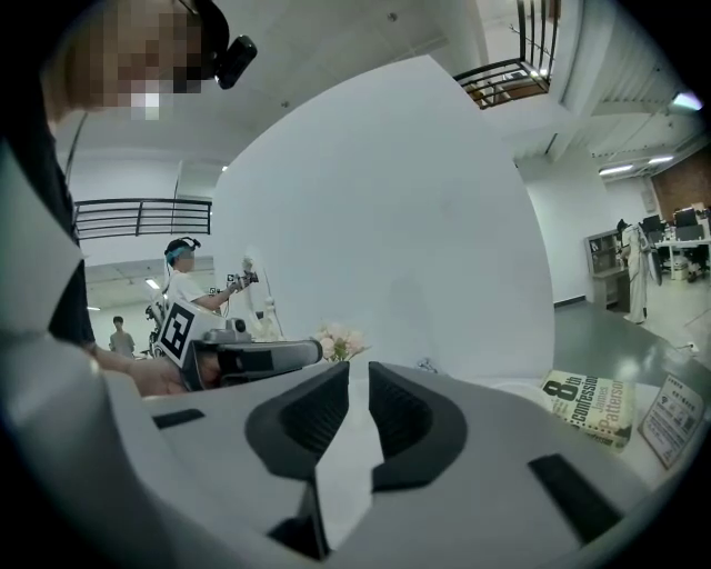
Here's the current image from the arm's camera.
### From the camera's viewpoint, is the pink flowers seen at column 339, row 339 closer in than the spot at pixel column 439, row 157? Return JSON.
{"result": true}

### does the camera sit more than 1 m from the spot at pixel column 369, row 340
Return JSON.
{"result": false}

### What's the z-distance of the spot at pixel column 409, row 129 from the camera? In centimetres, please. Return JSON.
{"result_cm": 49.2}

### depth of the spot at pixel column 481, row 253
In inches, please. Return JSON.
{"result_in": 16.8}

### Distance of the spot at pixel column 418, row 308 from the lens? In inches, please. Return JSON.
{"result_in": 21.9}

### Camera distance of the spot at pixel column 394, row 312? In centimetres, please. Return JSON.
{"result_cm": 61.0}

